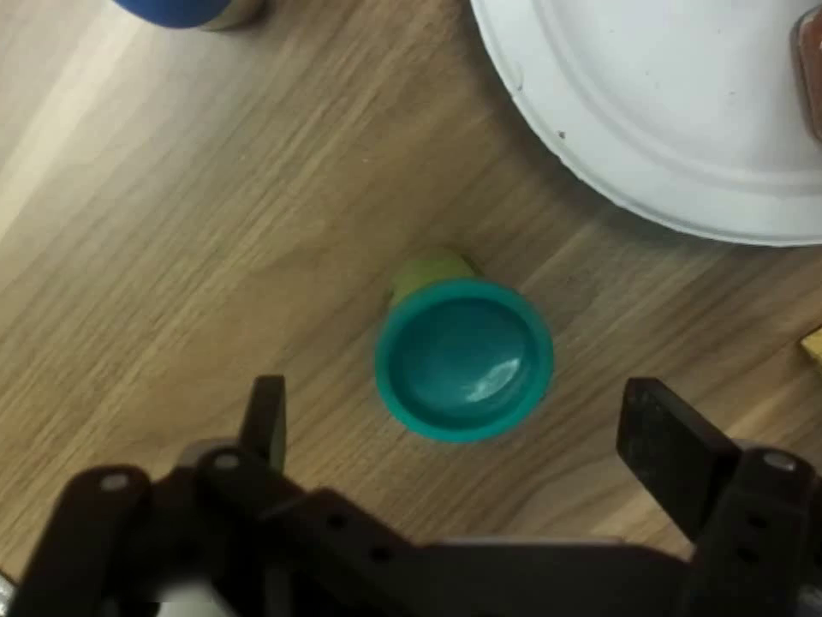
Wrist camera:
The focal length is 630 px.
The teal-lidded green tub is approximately 5 centimetres in width.
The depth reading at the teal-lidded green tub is 18 centimetres.
